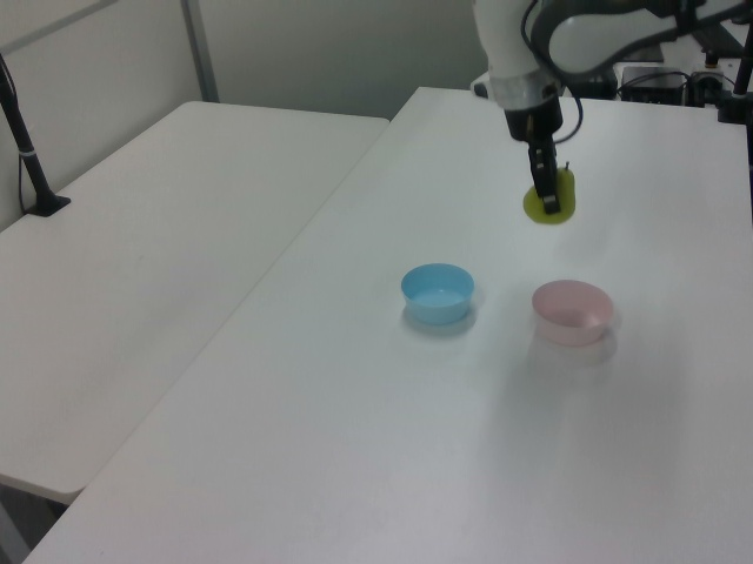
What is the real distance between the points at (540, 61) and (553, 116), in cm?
14.9
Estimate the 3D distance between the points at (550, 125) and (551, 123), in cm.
0.3
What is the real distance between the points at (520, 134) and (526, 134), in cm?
0.9
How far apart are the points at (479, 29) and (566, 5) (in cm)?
15.2
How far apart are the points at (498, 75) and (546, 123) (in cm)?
9.5
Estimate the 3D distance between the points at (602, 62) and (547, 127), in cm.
17.1
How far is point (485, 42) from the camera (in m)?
0.92
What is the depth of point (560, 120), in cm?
98.9
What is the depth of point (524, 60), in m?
0.92
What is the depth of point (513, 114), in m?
0.98
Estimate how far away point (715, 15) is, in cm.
76.9
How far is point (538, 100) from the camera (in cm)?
94.6
